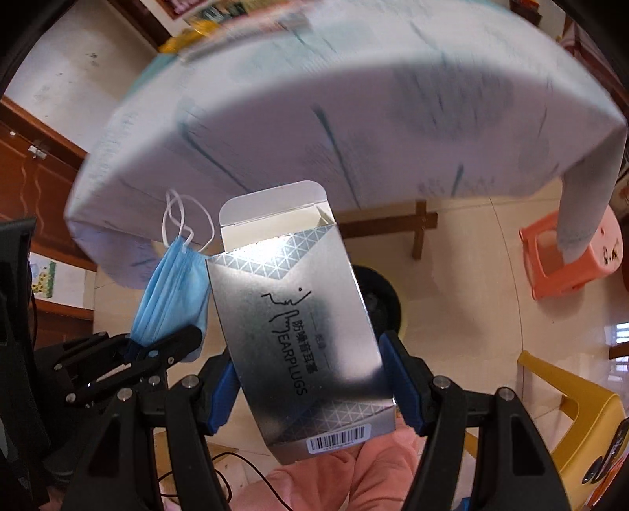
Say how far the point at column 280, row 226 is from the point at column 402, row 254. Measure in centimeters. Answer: 66.4
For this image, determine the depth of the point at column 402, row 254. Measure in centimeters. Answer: 71.2
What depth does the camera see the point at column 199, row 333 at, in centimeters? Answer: 15.1
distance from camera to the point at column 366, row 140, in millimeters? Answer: 143
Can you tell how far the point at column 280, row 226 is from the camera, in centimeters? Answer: 11.5
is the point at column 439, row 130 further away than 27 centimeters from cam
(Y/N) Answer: N.
